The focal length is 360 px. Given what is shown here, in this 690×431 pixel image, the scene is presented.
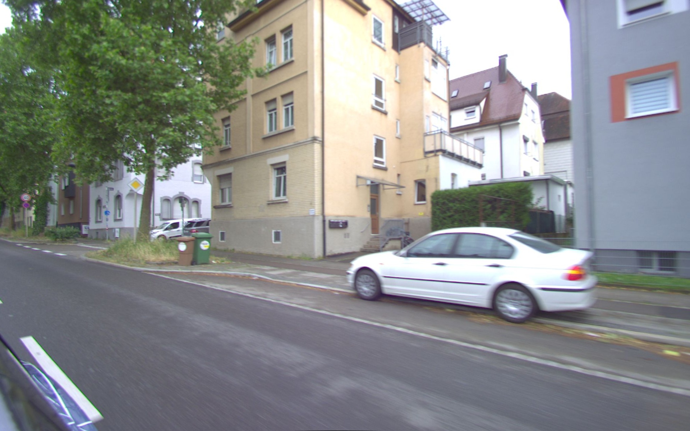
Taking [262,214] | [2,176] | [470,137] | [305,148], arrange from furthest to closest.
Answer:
[2,176] > [470,137] > [262,214] > [305,148]

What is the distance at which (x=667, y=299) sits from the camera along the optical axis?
24.2 ft

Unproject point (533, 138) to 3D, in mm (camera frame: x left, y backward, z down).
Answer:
(-17202, -31733, -6510)

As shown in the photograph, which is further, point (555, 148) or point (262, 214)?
point (555, 148)

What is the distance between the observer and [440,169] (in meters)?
19.6

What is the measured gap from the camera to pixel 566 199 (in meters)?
22.9

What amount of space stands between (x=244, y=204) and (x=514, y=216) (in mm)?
13235

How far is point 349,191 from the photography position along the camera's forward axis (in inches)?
690

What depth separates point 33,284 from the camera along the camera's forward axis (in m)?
8.64

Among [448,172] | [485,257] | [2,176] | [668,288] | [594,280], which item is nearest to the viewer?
[594,280]

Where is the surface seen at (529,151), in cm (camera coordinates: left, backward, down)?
(-1612, -3040, -517)

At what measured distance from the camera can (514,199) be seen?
598 inches

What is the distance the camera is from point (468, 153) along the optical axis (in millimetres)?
22213

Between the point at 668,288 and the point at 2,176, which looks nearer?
the point at 668,288

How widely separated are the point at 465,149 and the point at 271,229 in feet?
41.9

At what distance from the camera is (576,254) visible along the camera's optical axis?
16.6 ft

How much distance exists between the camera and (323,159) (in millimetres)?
16006

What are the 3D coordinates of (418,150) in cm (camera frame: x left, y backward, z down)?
(-446, -2044, -353)

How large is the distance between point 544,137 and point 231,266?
33.4m

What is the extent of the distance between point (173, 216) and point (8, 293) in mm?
26606

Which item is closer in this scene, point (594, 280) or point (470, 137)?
point (594, 280)

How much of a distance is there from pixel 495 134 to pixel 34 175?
37.1 m

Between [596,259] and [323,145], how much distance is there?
12.5m
